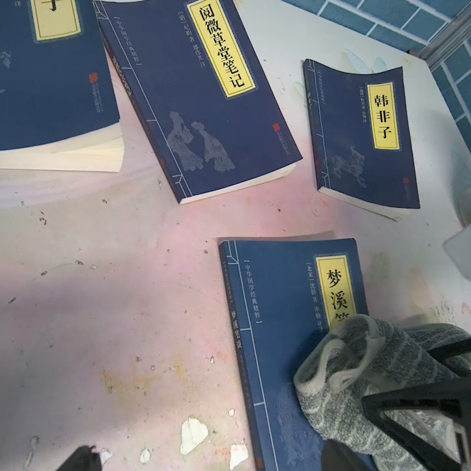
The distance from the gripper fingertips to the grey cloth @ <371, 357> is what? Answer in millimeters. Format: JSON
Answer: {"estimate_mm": 155}
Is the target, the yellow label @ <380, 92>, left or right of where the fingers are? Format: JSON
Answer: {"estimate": "right"}
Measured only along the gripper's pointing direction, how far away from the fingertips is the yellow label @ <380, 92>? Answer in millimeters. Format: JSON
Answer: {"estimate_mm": 368}
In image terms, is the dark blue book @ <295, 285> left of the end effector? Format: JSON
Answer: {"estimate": false}
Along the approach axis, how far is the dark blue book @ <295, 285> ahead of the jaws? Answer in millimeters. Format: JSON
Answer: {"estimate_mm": 154}
